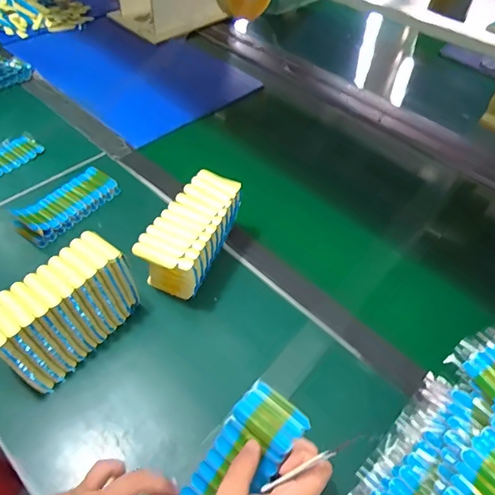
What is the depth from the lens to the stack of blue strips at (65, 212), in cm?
66.2
